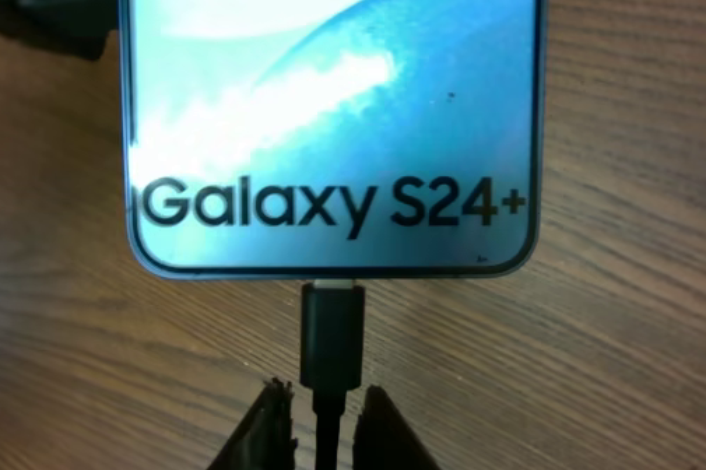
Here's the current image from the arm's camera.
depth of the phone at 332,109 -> about 78 millimeters
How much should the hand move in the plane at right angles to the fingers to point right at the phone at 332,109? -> left: 1 millimeter, up: 59 millimeters
